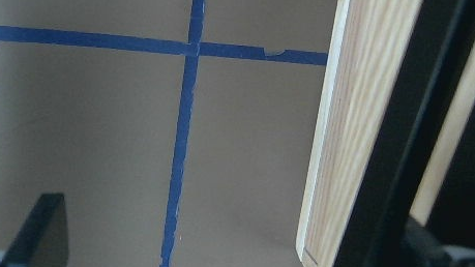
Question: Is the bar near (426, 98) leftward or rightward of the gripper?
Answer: right

